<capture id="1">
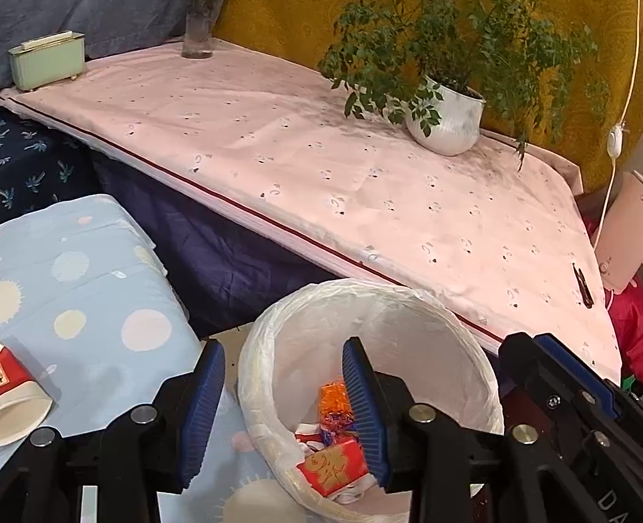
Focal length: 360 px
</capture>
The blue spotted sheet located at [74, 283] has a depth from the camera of 30.2 cm.
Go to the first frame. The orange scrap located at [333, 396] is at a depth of 45.3 cm.
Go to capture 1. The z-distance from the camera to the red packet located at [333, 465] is 36.0 cm.
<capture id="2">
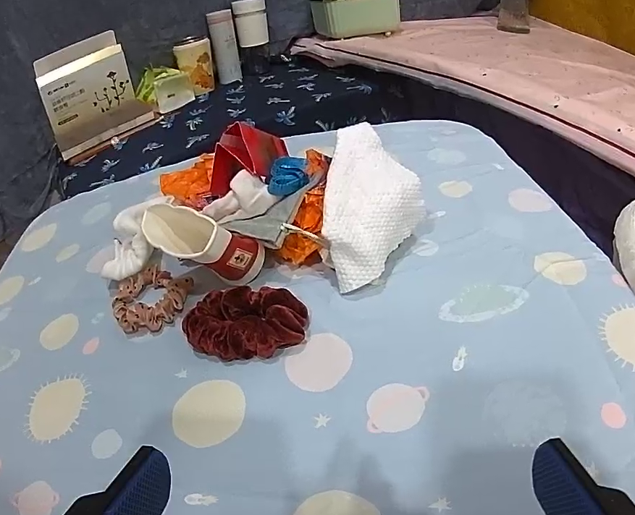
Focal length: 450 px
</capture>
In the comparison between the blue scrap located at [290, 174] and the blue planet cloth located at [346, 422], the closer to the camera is the blue planet cloth.
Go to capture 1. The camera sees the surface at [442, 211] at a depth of 50.4 cm.
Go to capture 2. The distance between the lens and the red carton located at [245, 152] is 37.5 cm.
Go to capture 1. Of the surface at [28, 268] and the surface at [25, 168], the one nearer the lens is the surface at [28, 268].
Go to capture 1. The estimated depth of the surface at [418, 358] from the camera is 40.3 cm.
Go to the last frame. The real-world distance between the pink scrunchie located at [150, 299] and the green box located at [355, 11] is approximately 86.1 cm.
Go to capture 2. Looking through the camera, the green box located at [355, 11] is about 93.1 cm away.
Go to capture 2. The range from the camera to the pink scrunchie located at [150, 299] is 37.3 cm.
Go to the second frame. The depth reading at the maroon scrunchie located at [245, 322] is 30.4 cm.
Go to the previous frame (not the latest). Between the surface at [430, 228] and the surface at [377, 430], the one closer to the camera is the surface at [377, 430].
